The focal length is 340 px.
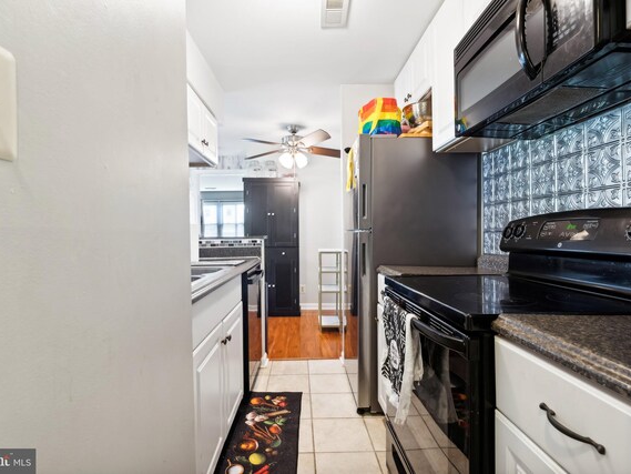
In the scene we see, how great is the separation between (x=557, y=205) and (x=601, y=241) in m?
0.41

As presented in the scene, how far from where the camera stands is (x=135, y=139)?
2.04ft

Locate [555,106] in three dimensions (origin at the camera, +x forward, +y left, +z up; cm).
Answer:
(112, -79, 43)

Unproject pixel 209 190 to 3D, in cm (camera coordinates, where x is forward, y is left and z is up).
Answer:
(529, 169, 73)

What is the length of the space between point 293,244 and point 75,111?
4241 mm

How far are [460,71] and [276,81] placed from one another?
1.85 m

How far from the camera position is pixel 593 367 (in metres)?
0.54

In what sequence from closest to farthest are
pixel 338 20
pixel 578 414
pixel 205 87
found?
pixel 578 414 < pixel 338 20 < pixel 205 87

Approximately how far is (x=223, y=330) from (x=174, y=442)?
79cm

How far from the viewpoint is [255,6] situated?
6.18ft

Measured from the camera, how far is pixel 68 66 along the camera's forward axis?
1.47 feet

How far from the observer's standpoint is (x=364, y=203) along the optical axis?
2029mm

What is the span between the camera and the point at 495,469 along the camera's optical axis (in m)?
0.79

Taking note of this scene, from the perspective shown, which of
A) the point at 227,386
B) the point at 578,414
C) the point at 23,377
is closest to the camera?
the point at 23,377

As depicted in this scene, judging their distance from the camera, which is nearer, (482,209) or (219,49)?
(482,209)

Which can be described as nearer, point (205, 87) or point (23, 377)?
point (23, 377)

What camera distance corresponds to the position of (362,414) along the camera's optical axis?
6.66ft

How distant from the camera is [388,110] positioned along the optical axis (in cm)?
205

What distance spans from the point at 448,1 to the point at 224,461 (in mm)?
2565

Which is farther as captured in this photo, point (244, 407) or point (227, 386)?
point (244, 407)

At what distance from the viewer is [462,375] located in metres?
0.87

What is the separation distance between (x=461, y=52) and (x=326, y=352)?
2.62 m

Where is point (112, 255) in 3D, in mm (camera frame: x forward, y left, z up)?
(543, 330, -31)
